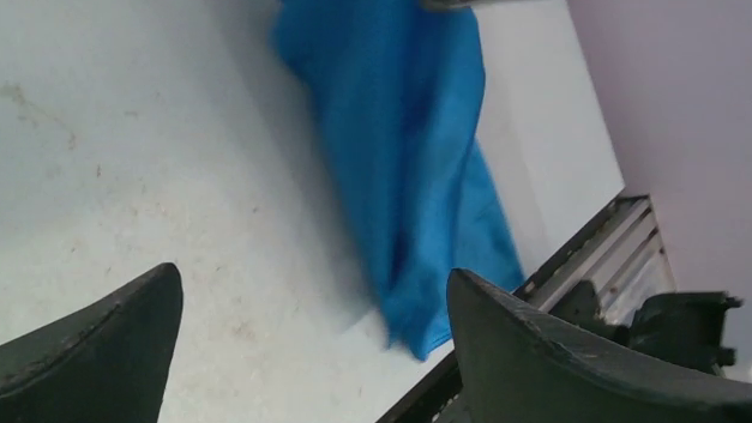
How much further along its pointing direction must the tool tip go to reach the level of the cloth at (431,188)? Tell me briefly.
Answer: 15.6 centimetres along the approach axis.
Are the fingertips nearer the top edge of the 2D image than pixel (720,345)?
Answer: Yes.
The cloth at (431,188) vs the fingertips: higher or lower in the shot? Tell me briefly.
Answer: In the shot, the cloth at (431,188) appears higher than the fingertips.
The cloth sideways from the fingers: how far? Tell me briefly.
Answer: Looks like 8.0 centimetres to the right.
